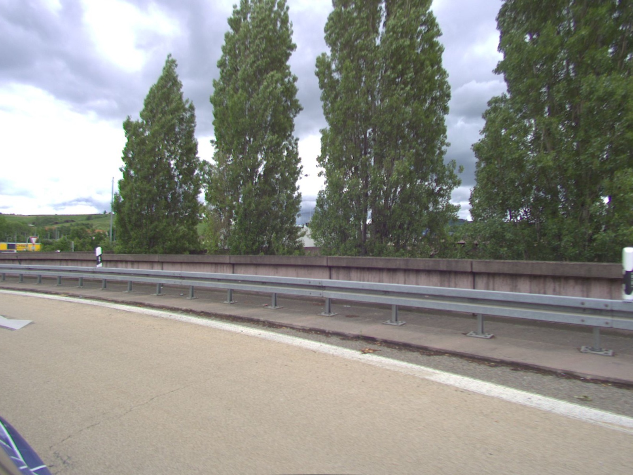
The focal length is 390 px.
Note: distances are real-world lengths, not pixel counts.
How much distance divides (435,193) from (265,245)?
31.8 ft

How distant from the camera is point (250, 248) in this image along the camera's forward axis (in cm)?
2193

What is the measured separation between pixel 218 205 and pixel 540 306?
2020 centimetres

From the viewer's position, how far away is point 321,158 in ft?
62.5

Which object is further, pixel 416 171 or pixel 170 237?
pixel 170 237

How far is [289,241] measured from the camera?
27486 millimetres

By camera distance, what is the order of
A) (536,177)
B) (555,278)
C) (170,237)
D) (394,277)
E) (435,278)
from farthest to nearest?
(170,237) → (536,177) → (394,277) → (435,278) → (555,278)

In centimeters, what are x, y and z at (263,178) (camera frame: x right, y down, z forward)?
(-334, -358, 2478)

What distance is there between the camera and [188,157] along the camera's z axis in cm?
2831

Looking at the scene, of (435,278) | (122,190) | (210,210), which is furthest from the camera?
(122,190)

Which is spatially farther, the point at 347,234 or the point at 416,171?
the point at 416,171

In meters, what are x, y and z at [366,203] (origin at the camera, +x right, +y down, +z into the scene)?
(2.15, -1.40, 16.80)

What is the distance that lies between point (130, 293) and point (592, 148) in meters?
12.6

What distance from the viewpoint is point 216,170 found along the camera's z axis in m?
22.5

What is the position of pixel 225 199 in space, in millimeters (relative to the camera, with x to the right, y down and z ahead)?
(-5181, -2111, 22609)

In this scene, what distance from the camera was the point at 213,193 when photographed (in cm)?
2292

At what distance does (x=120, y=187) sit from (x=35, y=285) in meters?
16.6

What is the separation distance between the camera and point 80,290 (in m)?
11.6

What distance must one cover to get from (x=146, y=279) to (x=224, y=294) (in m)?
1.94

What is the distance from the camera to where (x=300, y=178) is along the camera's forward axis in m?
24.8

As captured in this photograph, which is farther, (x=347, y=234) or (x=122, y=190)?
(x=122, y=190)

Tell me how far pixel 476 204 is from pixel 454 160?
6325 millimetres

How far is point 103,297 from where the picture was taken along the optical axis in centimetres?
999
